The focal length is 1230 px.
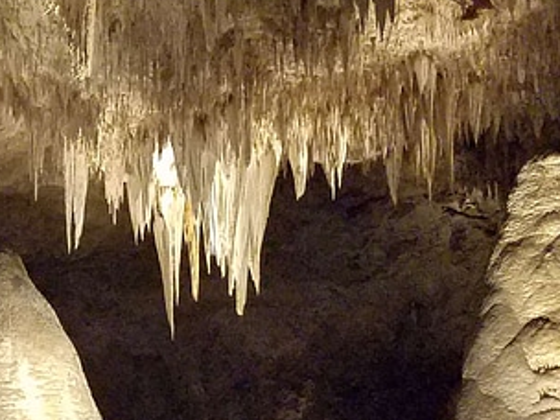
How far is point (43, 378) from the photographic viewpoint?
6.76 meters

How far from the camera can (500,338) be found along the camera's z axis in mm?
12123

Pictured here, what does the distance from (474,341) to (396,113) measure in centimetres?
297

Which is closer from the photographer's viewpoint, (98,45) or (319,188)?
(98,45)

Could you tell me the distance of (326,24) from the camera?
1190 centimetres

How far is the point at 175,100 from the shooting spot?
12.8m

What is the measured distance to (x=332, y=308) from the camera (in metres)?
21.2

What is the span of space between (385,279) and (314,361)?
1.96 meters

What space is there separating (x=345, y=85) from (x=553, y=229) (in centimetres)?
268

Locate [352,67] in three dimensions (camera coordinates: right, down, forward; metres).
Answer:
(0.73, -1.47, 13.02)

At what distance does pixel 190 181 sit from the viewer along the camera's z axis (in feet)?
44.0

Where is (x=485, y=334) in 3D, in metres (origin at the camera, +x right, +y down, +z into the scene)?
(1.97, 1.22, 12.25)

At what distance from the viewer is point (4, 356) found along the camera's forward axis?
6699mm

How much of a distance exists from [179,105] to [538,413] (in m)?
4.72

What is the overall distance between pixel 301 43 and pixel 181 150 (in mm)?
1926

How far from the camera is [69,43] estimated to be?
468 inches

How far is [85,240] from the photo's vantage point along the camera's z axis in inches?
780

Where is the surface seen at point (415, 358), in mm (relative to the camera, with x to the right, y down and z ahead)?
(2266, 2528, 21219)

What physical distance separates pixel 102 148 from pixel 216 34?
2.87m
